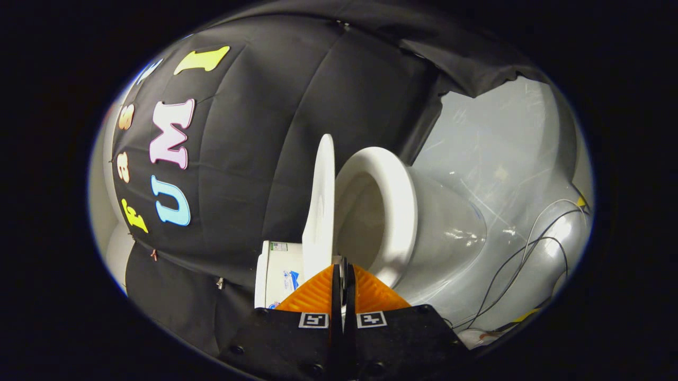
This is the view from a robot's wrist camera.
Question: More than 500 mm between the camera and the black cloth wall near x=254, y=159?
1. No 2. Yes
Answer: 2

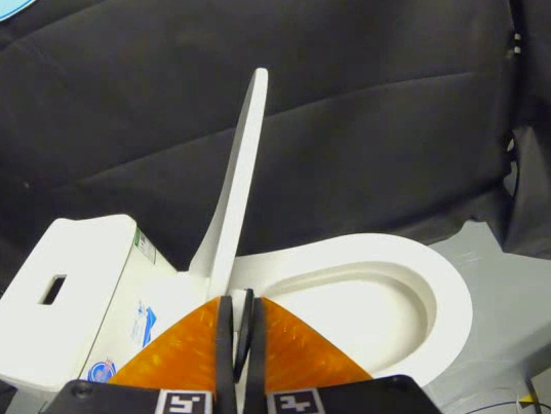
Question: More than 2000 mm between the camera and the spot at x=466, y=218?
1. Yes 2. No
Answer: 2

